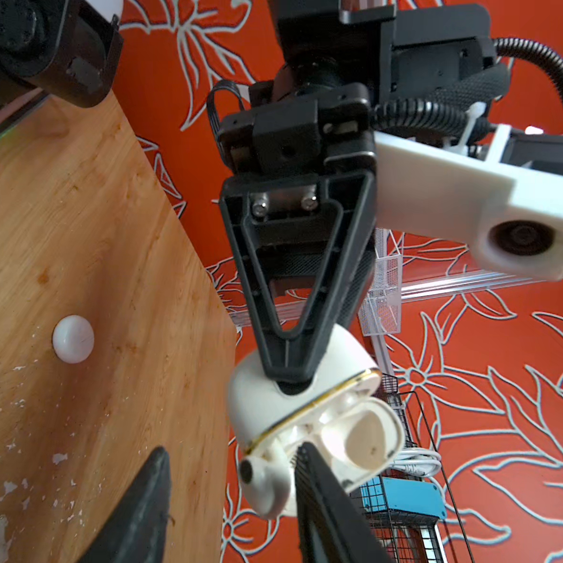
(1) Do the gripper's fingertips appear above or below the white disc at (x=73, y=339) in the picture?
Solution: In the picture, the gripper's fingertips are below the white disc at (x=73, y=339).
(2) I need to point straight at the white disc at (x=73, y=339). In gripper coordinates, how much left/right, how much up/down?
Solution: You'd move 17.0 cm to the left and 12.6 cm down.
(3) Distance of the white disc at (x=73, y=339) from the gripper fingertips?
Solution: 30.7 cm from the fingertips.
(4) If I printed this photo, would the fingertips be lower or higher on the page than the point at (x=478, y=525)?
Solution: The fingertips are higher in the photo.
